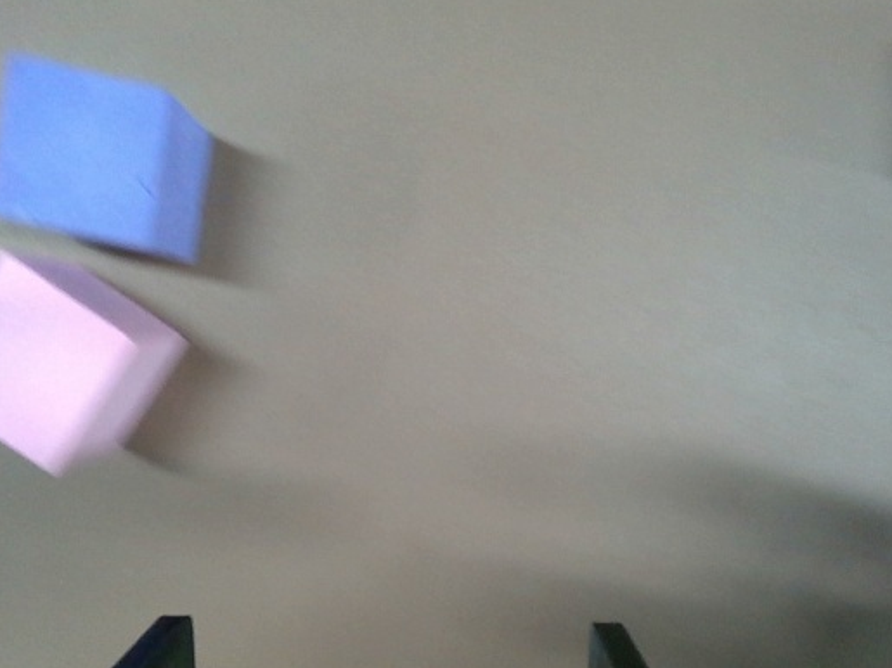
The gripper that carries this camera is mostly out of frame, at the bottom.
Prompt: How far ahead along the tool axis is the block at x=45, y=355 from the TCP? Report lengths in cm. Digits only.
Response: 9.3

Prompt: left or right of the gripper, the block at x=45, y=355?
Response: left

